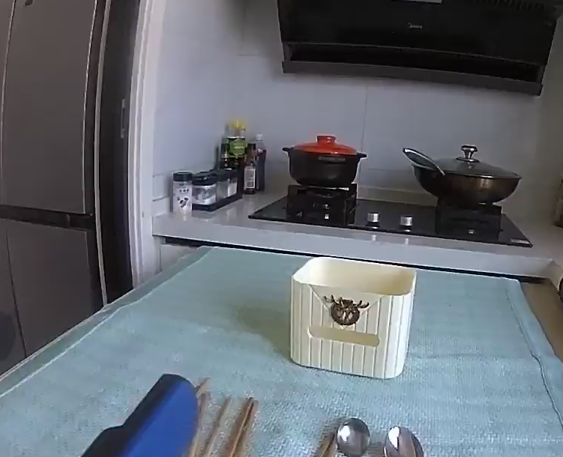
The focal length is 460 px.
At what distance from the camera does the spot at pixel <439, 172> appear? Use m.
About 1.135m.
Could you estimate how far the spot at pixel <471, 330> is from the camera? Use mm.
722mm or so.
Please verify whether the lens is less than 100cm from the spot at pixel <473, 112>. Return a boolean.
false
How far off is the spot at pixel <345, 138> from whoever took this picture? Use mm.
Roughly 1585mm.
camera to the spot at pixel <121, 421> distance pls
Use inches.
Roughly 19.1in.
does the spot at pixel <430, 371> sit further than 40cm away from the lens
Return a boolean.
true
